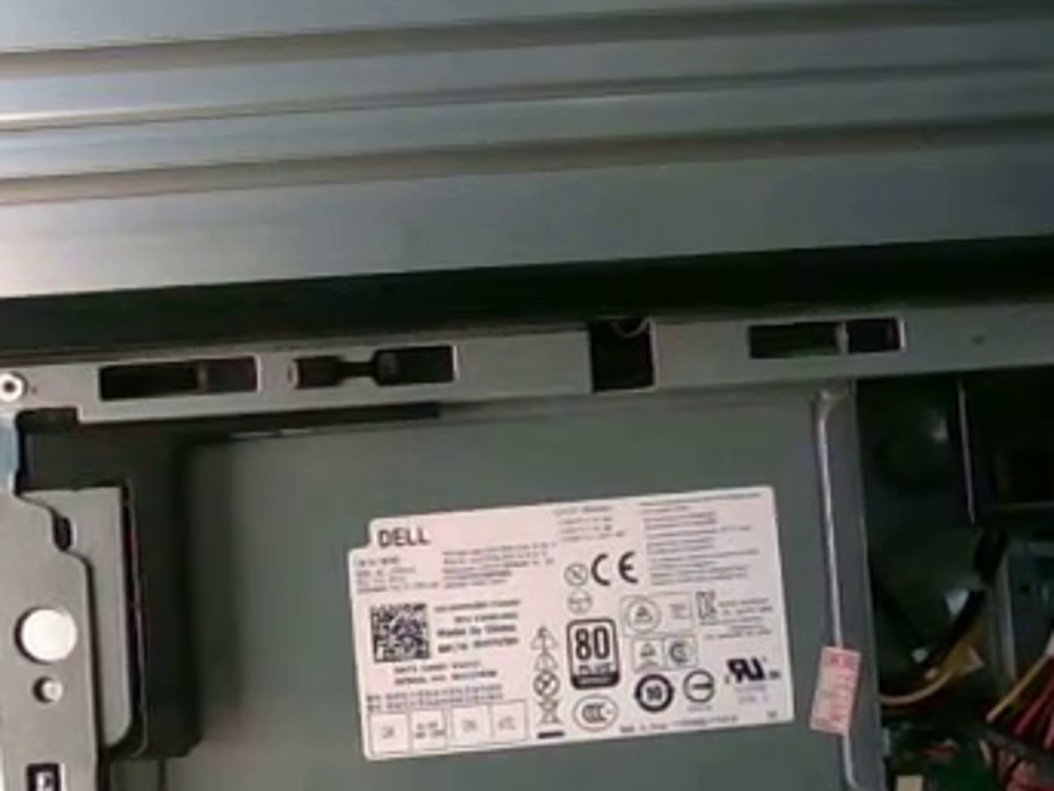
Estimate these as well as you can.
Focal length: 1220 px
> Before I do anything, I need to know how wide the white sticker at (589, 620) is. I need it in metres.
0.043 metres.
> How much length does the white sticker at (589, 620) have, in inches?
3.0 inches.
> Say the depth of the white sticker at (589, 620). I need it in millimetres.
216 millimetres.
